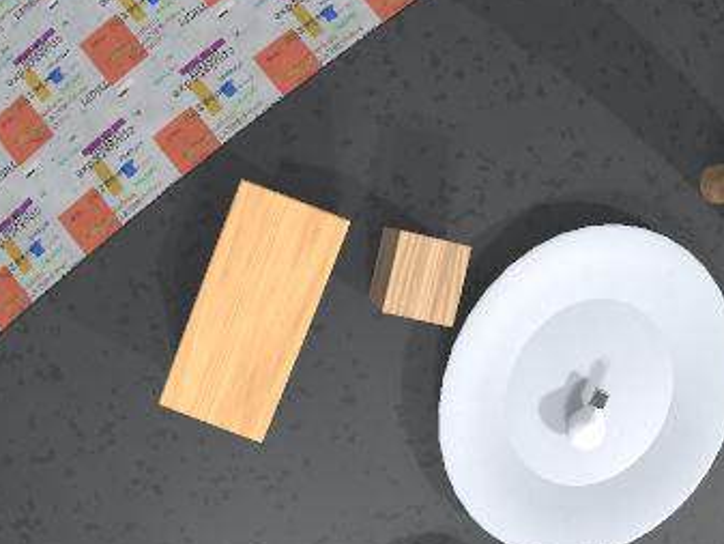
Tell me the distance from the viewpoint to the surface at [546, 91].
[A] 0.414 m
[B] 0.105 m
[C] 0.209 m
A
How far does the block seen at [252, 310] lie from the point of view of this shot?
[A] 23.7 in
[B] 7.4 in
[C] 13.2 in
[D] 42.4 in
C
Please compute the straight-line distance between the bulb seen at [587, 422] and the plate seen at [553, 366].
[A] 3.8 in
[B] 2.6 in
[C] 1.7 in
C
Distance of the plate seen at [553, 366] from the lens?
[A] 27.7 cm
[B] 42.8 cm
B
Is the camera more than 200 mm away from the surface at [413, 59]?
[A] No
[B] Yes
B
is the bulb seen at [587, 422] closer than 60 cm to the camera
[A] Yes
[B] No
A
